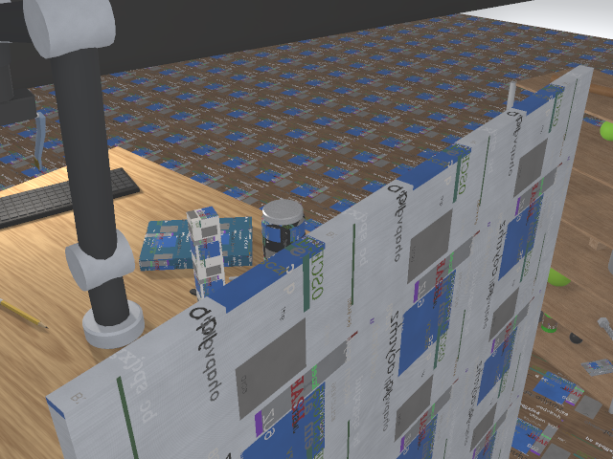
Depth check: is the box near (206, 251) in front of the book near (174, 244) from the camera's point of view? Write 1 for yes and 0 for no. 1
How far away from the viewer does point (599, 170) sit? [meters] 1.64
How far is the pencil near (22, 314) from me, looking through this camera? [meters] 1.19
In this picture, how far from the camera is point (171, 224)? [meters] 1.41
Distance of the box near (206, 251) relative to the keyboard near (54, 200)? [meters] 0.60
Judging from the image, how far is the pencil near (22, 314) from the book near (174, 244)? [meters] 0.31
